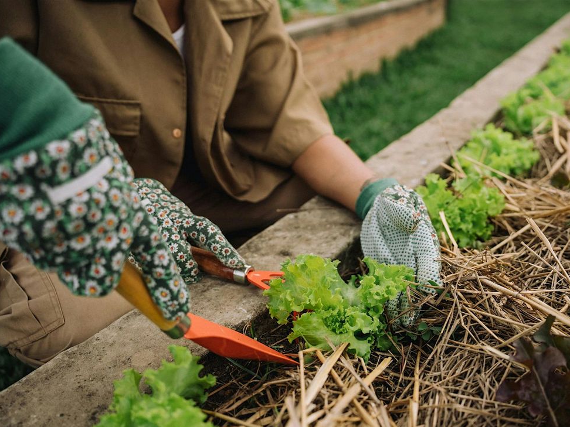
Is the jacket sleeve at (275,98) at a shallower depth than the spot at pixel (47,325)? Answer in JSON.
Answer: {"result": false}
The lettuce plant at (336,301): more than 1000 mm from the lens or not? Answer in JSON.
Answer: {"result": false}
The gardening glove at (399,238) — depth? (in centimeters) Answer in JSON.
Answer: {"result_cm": 96.2}
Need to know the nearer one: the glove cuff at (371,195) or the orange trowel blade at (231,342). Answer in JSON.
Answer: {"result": "orange trowel blade"}
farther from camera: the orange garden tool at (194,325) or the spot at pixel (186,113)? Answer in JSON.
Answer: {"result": "spot at pixel (186,113)"}
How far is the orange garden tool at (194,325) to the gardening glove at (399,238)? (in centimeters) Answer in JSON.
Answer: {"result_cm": 33.9}
